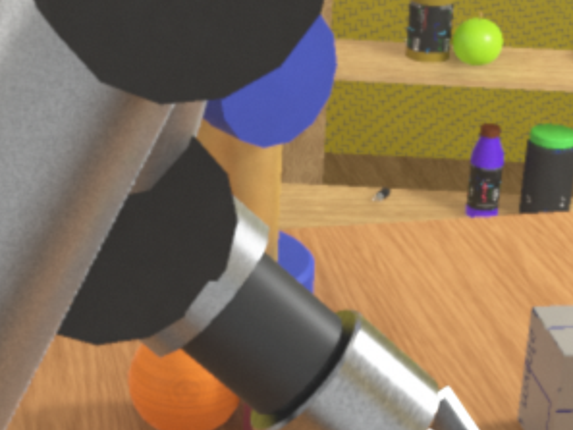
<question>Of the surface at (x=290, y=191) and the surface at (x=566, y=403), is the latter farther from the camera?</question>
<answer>No</answer>
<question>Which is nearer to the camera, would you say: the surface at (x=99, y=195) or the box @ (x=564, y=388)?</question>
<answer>The surface at (x=99, y=195)</answer>
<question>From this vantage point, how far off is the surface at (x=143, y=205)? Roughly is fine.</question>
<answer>566 millimetres</answer>
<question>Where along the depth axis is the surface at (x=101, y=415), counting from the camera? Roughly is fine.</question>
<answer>945 millimetres</answer>
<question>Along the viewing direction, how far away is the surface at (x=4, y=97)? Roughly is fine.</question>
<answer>476 millimetres</answer>
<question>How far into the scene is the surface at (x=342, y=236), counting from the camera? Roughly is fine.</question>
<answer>1220 millimetres</answer>
